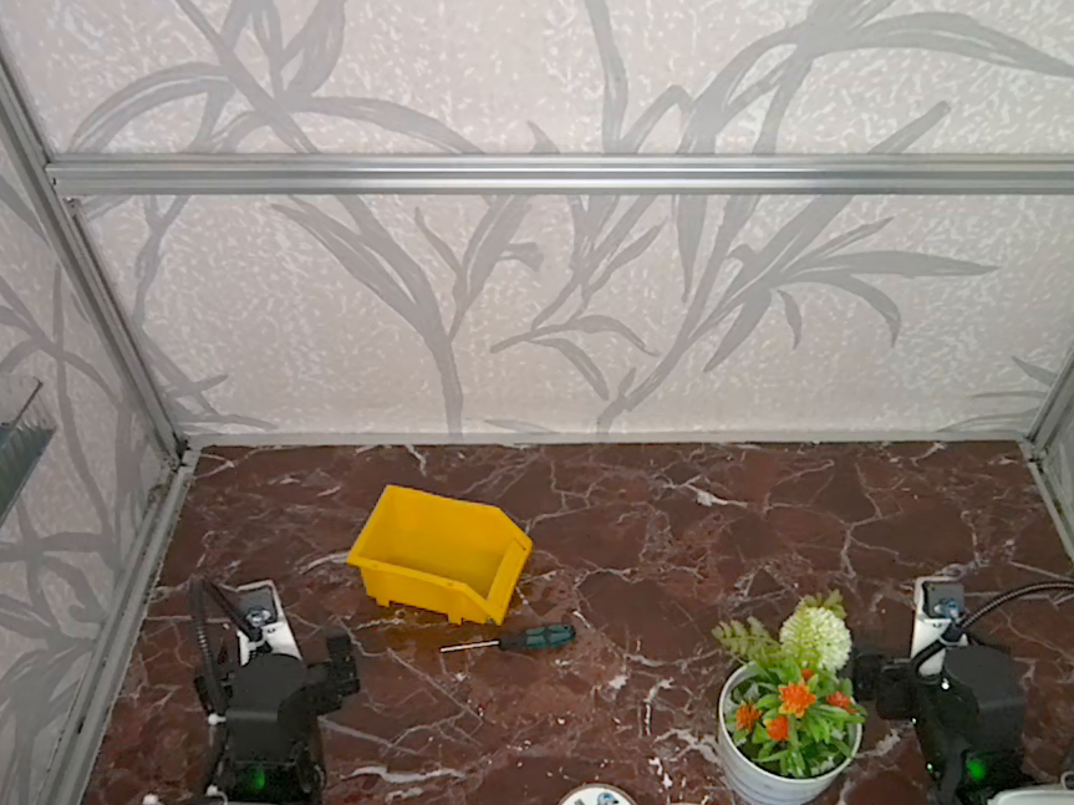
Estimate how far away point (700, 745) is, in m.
0.96
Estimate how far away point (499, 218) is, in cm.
103.3
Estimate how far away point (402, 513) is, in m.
1.10
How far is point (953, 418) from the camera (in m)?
1.27
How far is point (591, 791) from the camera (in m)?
0.83
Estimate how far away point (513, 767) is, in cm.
94.5
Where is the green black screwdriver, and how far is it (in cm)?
(540, 637), 101.9 cm
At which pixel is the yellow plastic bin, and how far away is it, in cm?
(415, 550), 109.2 cm
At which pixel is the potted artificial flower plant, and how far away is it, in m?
(792, 727), 0.775 m
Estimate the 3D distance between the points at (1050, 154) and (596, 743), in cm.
78.8
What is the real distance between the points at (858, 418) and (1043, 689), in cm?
43.8
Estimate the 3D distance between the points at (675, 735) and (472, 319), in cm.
55.7
